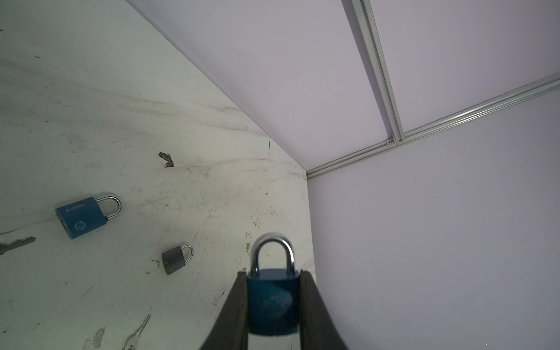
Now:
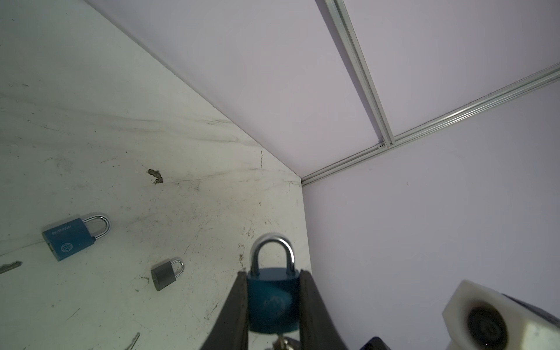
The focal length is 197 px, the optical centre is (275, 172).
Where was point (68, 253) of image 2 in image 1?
[81, 231]
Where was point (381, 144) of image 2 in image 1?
[390, 140]
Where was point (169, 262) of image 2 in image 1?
[179, 246]
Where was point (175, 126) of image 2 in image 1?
[185, 110]
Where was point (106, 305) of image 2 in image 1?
[117, 286]
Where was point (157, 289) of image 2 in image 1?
[168, 272]
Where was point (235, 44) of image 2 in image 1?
[249, 28]
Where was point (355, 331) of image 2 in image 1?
[355, 324]
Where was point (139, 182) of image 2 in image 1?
[150, 165]
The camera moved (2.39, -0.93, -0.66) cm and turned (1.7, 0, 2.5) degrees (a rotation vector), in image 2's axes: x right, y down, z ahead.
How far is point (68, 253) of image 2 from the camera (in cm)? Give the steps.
Match in image 1: (81, 231)
Lens distortion: small
With the camera's turn undone = (81, 231) rotated by (-1.7, 0, -2.5) degrees = (82, 246)
Disparity in x = 82 − 68 = 14 px
Pixels from centre = 82 − 275 = -193 px
Depth = (focal length × move right − pixels from centre × move ahead) ÷ disparity = (197 × 2.39 − (-193) × (-0.66)) ÷ 14 = (470.83 − 127.38) ÷ 14 = 343.45 ÷ 14 = 24.5 cm
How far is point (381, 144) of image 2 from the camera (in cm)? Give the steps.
Match in image 1: (390, 140)
Lens distortion: small
With the camera's turn undone = (390, 140) rotated by (-1.7, 0, -2.5) degrees = (388, 141)
Disparity in x = 388 − 381 = 7 px, too small to triangulate
Depth ≈ 77.0 cm
